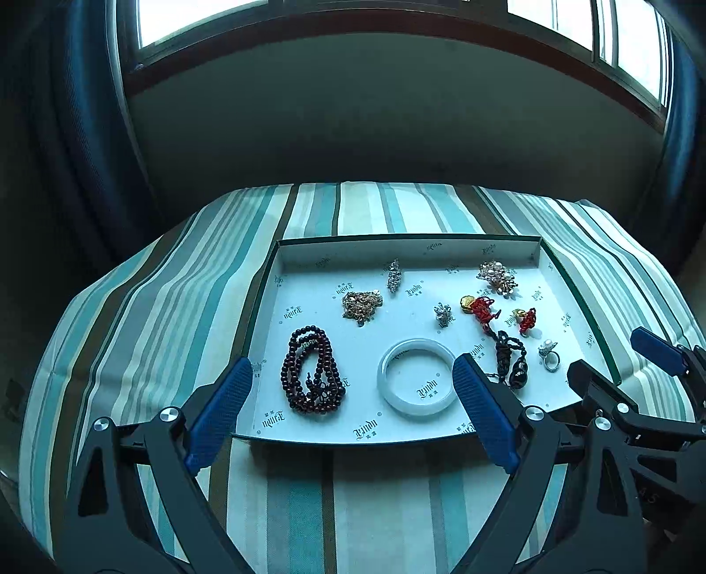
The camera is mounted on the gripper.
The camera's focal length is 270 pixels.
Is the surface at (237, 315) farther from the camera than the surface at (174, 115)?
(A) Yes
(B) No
B
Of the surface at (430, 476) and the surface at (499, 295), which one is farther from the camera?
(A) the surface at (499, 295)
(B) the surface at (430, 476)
A
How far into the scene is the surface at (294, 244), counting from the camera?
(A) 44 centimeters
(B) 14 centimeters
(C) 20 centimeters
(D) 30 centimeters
D
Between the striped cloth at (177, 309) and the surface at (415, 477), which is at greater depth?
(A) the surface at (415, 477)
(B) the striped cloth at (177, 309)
B
